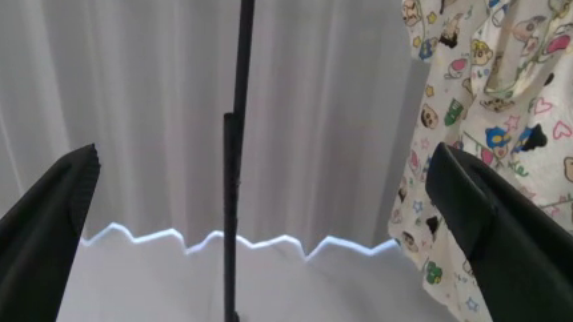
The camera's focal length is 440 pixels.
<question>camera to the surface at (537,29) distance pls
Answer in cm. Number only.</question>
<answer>66</answer>
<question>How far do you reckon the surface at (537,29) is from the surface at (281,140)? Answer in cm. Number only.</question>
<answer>84</answer>
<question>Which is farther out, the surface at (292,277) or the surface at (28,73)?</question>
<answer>surface at (292,277)</answer>
